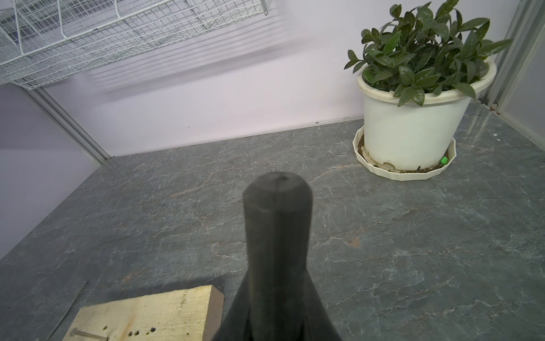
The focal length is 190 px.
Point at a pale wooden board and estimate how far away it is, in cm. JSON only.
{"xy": [182, 314], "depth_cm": 23.1}
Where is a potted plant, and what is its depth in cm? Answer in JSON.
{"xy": [424, 71], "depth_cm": 23.1}
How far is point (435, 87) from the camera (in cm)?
23.1
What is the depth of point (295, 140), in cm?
48.9
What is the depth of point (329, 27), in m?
0.414
